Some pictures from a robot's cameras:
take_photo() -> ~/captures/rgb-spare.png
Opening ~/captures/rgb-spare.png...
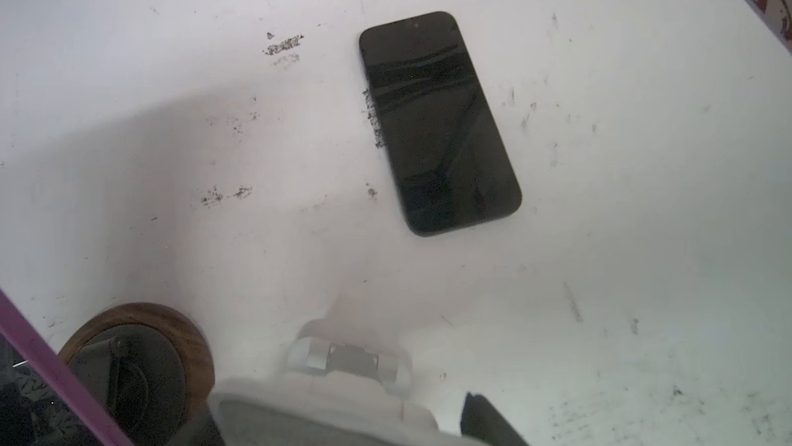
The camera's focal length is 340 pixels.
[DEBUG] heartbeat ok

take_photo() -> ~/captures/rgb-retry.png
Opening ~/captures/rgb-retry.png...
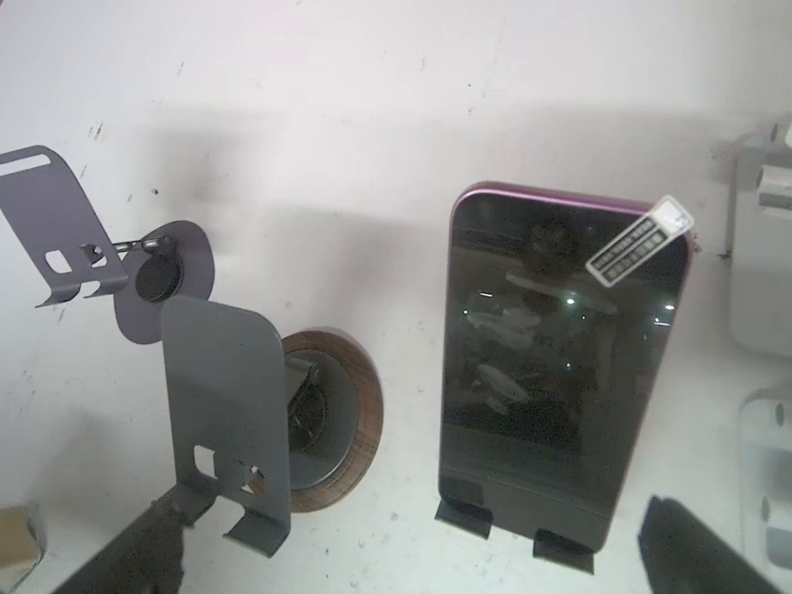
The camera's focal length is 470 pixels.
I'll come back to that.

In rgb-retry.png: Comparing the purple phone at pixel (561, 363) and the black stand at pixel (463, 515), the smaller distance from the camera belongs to the purple phone.
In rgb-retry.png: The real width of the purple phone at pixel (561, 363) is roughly 2.8 inches.
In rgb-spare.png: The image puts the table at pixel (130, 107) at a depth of 9.5 inches.
